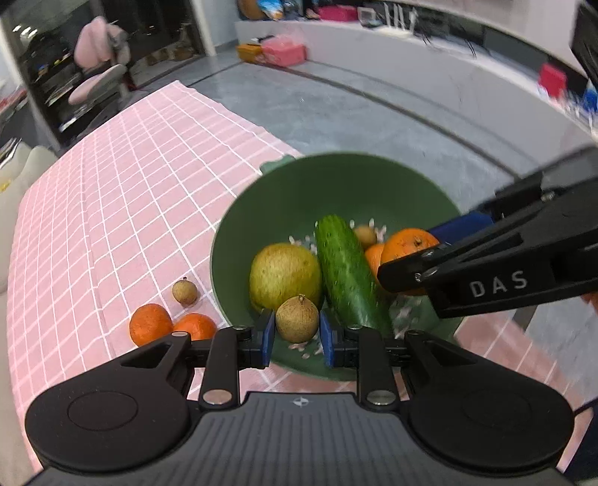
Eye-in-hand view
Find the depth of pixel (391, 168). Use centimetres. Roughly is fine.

Pixel (391, 168) sits about 24 cm away.

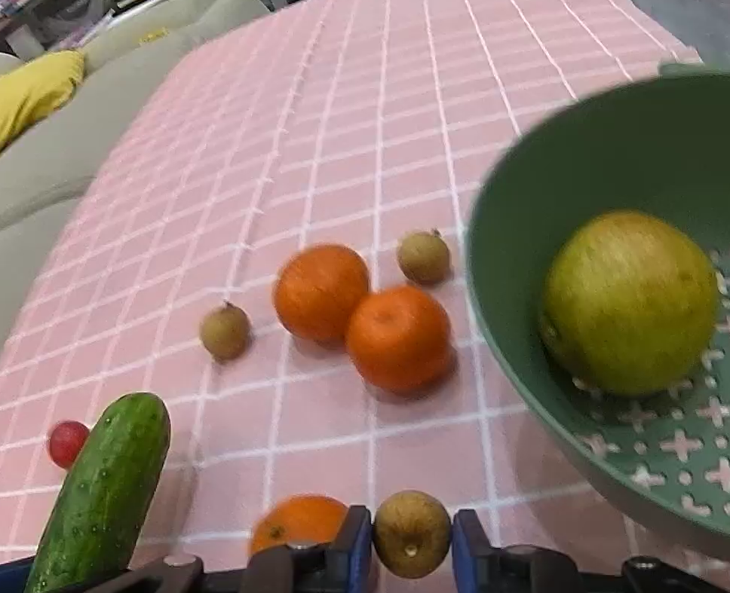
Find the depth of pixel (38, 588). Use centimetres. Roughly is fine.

Pixel (38, 588) sits about 15 cm away.

